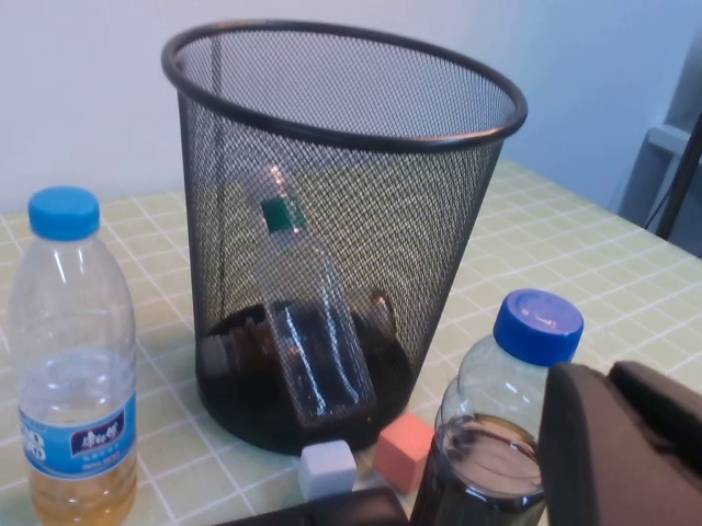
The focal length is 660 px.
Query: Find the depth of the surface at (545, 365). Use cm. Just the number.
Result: 31.5
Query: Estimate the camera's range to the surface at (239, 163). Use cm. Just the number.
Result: 37.0
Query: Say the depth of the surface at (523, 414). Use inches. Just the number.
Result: 12.6
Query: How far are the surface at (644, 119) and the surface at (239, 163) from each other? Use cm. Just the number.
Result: 121.8
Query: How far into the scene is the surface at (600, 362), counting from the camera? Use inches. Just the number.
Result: 24.2
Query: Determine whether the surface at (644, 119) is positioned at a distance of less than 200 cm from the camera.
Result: Yes.
